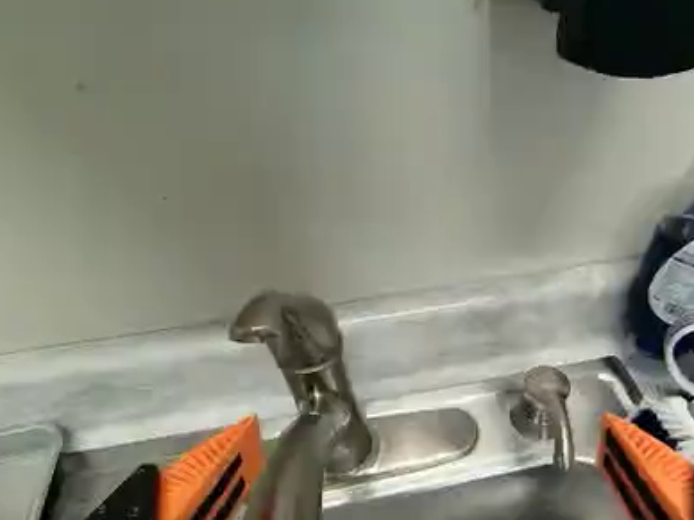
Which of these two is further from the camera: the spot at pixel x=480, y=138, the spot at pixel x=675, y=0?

The spot at pixel x=480, y=138.

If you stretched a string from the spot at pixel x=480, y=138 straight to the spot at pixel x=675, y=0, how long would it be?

Approximately 15.0 cm.

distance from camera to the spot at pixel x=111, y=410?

Approximately 44.1 cm.

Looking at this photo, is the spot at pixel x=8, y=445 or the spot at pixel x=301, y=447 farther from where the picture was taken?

The spot at pixel x=8, y=445.

